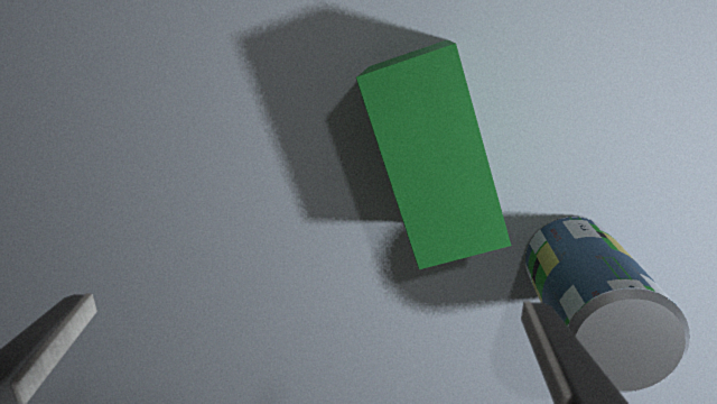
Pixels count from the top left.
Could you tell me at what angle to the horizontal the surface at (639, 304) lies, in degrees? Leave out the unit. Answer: 2
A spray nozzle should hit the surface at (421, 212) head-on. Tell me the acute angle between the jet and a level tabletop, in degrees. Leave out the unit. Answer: 90
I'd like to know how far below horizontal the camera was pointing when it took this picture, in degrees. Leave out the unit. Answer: 71
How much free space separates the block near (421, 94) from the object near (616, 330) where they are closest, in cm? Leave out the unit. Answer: 4
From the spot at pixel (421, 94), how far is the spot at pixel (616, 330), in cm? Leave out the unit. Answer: 17
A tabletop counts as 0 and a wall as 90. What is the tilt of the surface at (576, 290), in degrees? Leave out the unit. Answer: 90
